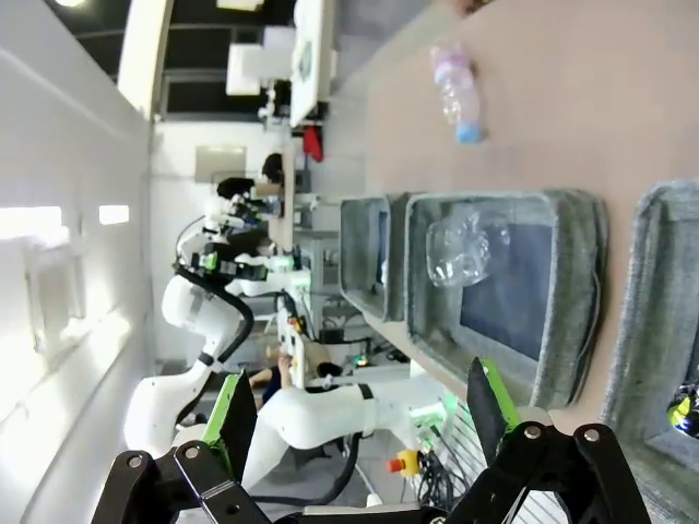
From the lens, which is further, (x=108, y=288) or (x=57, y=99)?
(x=108, y=288)

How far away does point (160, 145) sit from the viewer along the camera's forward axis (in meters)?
5.36

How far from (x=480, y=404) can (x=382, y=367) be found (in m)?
2.69

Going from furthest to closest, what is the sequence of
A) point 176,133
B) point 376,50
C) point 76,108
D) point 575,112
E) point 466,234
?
point 176,133
point 376,50
point 76,108
point 466,234
point 575,112

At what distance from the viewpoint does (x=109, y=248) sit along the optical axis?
3771 mm

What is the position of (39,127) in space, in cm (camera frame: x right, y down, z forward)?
(-215.0, -100.9, 206.5)

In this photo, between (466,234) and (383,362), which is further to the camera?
(383,362)

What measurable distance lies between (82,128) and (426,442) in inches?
141.90

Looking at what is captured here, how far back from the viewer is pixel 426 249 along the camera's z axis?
575mm

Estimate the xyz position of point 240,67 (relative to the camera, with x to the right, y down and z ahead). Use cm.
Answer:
(-133.5, -256.9, 445.9)

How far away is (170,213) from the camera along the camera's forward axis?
18.018 ft

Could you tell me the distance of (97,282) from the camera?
11.106ft

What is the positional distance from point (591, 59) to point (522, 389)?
0.37m

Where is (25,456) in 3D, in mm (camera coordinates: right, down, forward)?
(-2023, 1170, 1707)

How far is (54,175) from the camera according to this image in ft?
7.86

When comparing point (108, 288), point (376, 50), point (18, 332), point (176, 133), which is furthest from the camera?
point (176, 133)

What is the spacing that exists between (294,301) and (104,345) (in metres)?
2.25

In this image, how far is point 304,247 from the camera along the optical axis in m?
2.42

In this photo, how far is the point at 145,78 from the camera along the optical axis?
482.5 cm

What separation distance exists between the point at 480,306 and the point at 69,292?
3.31 m

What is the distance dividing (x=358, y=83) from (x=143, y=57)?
3.56 meters

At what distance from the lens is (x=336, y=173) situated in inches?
173.76
